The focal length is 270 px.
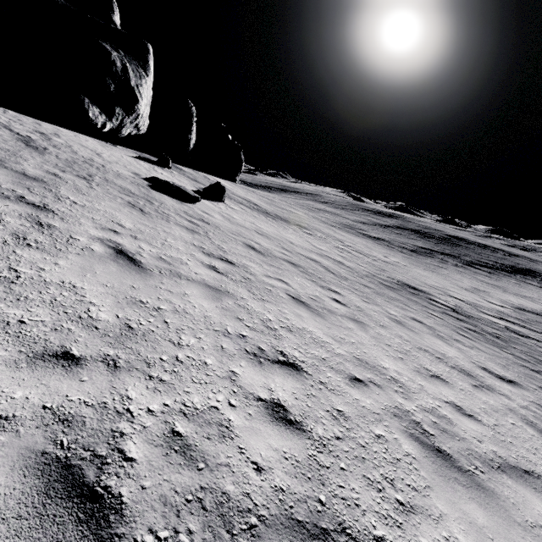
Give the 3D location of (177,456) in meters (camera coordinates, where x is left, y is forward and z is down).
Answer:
(0.77, 2.24, 1.54)

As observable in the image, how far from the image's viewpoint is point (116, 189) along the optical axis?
9.55 meters

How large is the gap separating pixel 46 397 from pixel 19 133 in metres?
13.9

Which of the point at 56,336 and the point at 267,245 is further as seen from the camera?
the point at 267,245

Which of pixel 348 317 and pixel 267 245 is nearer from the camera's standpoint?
pixel 348 317

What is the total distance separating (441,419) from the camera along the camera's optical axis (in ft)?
15.1

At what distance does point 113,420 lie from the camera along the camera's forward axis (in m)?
2.29

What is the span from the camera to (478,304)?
1941 centimetres

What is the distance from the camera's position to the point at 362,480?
110 inches

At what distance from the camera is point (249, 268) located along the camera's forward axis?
7980 millimetres

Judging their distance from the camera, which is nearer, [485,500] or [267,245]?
[485,500]

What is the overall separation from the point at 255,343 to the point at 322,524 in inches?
94.3

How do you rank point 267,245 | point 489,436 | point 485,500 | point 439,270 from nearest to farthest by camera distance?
point 485,500 → point 489,436 → point 267,245 → point 439,270

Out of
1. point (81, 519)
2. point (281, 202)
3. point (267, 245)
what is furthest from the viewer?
point (281, 202)

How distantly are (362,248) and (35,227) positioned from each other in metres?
26.2

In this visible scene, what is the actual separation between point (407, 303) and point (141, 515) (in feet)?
43.5

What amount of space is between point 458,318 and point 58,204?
1693 centimetres

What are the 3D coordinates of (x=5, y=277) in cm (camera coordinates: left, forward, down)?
(324, 330, 8)

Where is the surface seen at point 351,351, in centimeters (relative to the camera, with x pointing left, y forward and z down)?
(-168, 562, 168)

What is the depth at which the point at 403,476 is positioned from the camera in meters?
3.10

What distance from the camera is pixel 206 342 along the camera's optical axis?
3811 millimetres

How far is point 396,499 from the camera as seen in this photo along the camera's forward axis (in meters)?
2.77

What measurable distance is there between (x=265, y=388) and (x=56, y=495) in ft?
7.15
